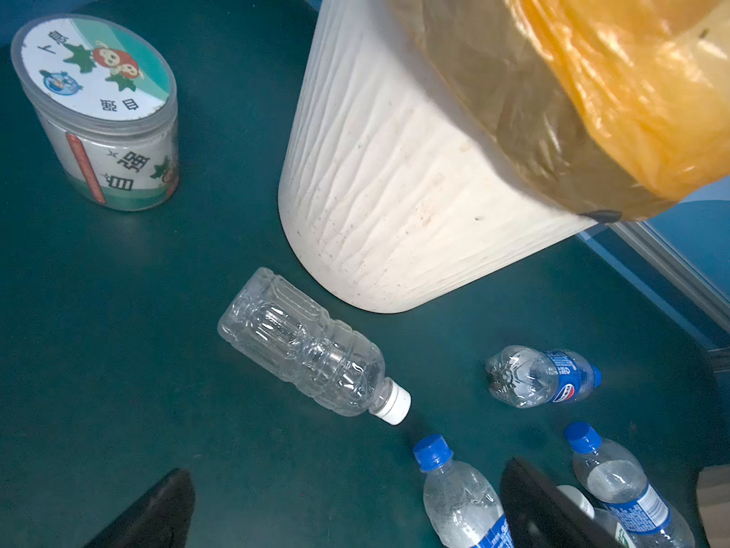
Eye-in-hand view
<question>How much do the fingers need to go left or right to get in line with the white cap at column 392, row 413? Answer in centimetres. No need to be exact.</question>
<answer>Right 4cm.</answer>
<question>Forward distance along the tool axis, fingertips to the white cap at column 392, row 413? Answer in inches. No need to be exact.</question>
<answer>5in.</answer>
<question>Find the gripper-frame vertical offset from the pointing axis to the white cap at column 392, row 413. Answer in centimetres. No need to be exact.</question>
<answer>Down 10cm.</answer>
